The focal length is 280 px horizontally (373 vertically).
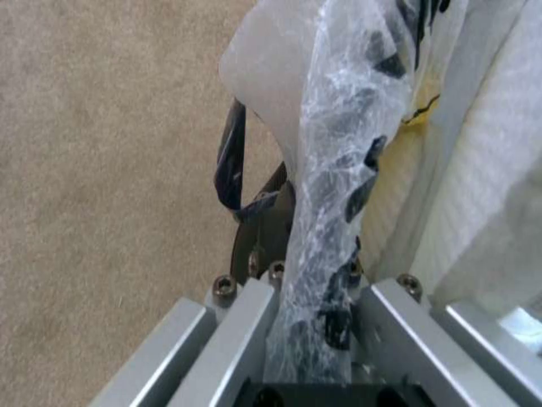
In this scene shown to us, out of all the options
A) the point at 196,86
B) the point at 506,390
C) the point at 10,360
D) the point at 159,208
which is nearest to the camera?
the point at 506,390

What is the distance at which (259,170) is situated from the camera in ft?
1.527

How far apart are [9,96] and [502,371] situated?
0.579 metres

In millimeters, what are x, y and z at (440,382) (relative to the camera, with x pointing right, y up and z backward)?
(40, -32, -65)

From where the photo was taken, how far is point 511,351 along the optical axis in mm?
68

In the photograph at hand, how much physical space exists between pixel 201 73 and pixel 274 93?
0.420 metres

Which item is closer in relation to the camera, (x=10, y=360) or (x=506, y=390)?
(x=506, y=390)

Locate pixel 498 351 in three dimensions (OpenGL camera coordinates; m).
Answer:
(0.057, -0.027, -0.068)

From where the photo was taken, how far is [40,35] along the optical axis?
445 millimetres

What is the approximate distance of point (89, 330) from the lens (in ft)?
1.065

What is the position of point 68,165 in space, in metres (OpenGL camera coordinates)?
(-0.295, 0.044, -0.394)

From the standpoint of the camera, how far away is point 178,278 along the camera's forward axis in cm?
38.1

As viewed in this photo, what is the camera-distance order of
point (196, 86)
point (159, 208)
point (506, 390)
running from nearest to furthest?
point (506, 390) < point (159, 208) < point (196, 86)

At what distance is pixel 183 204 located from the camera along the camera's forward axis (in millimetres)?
419

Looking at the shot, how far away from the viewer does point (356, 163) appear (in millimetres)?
87

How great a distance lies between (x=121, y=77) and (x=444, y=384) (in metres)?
0.528

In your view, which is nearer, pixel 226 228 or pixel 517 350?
pixel 517 350

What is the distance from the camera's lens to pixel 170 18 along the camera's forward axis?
520 millimetres

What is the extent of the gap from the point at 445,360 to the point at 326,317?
0.034m

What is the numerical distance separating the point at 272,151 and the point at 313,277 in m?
0.404

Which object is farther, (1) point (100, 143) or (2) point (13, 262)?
(1) point (100, 143)

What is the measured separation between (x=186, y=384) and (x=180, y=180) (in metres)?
0.391

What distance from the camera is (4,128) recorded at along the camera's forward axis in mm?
389
